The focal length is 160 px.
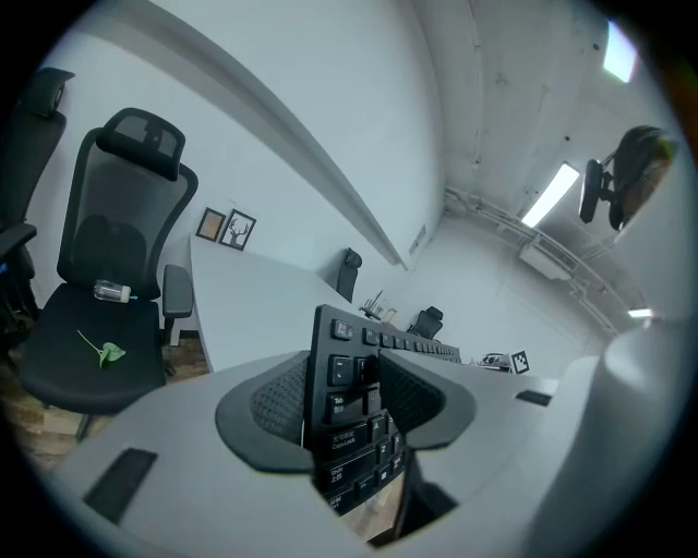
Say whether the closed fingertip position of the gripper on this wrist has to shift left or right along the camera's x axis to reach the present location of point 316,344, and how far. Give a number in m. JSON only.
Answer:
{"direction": "left", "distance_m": 0.027}

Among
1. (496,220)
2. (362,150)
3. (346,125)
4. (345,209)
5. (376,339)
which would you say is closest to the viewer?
(376,339)

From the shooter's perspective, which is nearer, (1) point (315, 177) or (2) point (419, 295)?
(1) point (315, 177)

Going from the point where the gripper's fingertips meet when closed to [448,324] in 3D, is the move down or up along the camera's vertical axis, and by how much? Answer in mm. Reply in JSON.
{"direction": "down", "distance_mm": 852}

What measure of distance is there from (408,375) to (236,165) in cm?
75.0

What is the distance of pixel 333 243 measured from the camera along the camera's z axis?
1.142 metres

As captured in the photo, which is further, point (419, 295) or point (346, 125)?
point (419, 295)

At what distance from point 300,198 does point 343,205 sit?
30.9 cm

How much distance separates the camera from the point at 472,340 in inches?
97.24

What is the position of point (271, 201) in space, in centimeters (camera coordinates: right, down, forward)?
(-34.4, -33.9, 66.9)

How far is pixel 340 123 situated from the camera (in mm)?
605

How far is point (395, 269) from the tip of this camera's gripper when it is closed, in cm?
223.0

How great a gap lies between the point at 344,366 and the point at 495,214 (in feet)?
12.116

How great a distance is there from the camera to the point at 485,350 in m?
2.326

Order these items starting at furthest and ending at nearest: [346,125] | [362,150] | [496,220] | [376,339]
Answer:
[496,220] > [362,150] > [346,125] > [376,339]

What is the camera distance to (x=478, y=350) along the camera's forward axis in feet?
7.819

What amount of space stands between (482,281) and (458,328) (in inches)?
40.25

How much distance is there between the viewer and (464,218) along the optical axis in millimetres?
3069

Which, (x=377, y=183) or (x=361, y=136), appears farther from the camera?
(x=377, y=183)

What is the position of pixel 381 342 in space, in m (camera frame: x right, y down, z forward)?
(0.025, 0.050, 0.117)

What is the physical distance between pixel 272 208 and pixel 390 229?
1.108 meters

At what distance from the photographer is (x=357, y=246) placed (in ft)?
4.470

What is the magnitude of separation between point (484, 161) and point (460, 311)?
8.306 feet

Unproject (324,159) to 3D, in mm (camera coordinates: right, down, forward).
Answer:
(-112, -573, 708)

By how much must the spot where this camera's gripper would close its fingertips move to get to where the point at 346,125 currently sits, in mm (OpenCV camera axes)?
(-13, -776, 519)

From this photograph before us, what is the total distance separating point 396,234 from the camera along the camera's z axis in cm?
162.8

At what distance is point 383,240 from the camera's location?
1.623 meters
